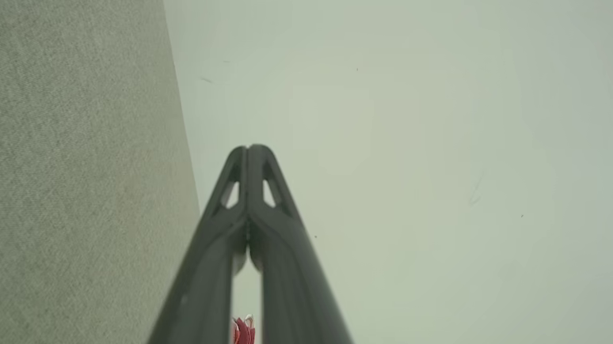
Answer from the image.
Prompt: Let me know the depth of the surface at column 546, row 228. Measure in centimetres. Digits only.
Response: 43.2

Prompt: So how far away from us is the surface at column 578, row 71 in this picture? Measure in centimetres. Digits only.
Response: 34.7

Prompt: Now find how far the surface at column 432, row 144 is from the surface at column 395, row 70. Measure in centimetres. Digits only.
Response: 8.1

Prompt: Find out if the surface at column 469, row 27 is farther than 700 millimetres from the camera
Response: no

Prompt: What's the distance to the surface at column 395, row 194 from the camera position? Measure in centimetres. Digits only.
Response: 46.6

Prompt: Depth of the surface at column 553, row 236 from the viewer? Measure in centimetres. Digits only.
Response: 43.9

